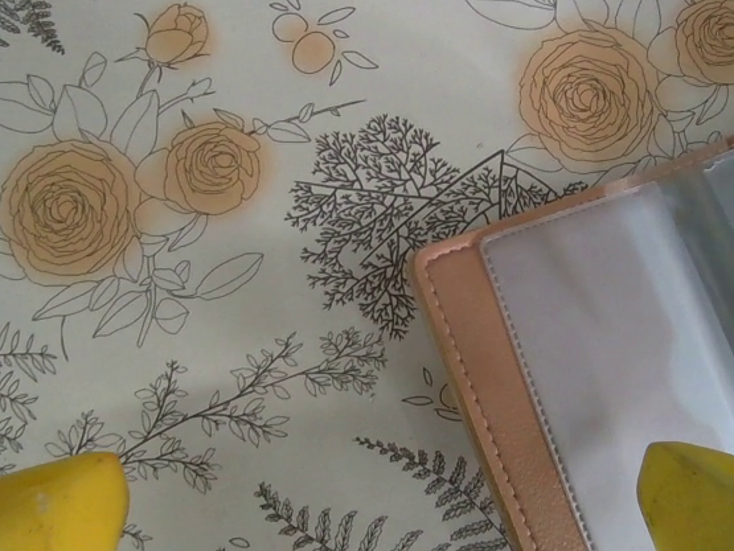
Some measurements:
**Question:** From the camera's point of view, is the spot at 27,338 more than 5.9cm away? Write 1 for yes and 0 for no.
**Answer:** 1

